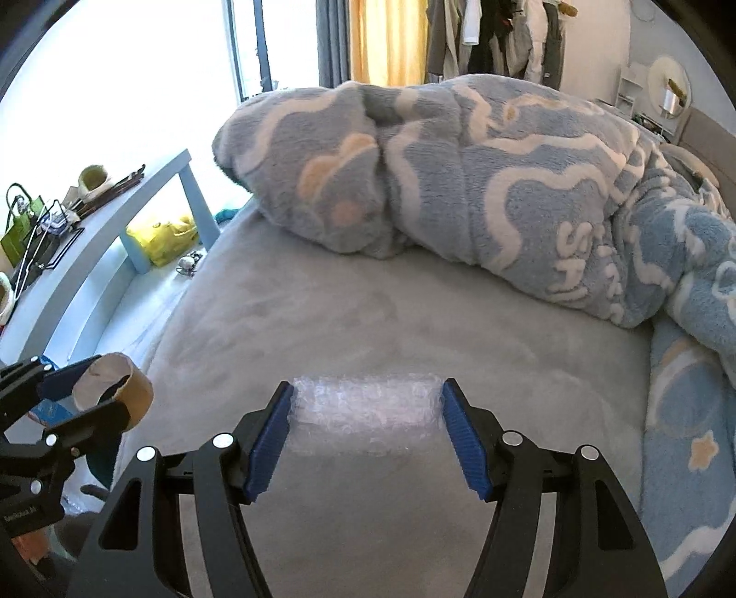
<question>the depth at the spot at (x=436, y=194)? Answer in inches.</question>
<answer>7.9 inches</answer>
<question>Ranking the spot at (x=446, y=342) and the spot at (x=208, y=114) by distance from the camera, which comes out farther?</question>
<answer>the spot at (x=208, y=114)</answer>
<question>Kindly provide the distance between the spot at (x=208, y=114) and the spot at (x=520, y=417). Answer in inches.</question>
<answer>82.1 inches</answer>
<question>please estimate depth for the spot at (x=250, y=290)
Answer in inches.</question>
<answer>9.1 inches</answer>
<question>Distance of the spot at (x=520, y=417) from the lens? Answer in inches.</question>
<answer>6.5 inches</answer>
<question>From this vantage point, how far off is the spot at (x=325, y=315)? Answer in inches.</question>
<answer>8.6 inches</answer>
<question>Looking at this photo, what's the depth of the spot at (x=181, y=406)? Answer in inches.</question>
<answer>6.3 inches</answer>
